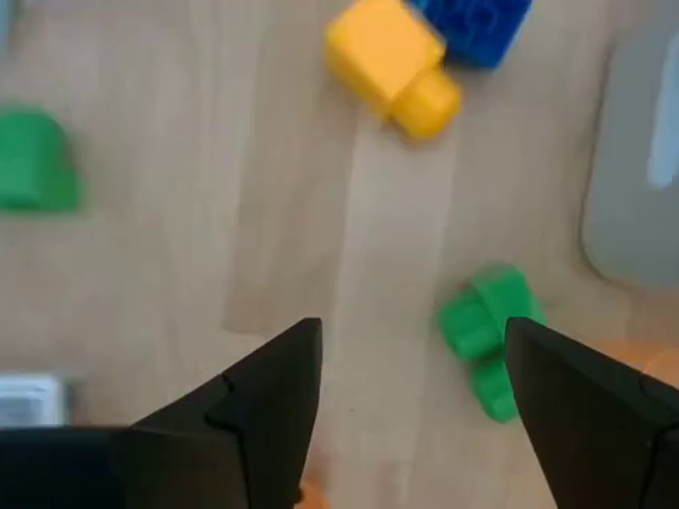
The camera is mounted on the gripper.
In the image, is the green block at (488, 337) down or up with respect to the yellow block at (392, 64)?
down
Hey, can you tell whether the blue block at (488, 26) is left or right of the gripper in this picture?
right
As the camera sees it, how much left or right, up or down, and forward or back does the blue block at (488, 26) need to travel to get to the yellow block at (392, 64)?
4.0 cm left, 2.1 cm down, 1.2 cm back
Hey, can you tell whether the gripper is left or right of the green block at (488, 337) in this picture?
left
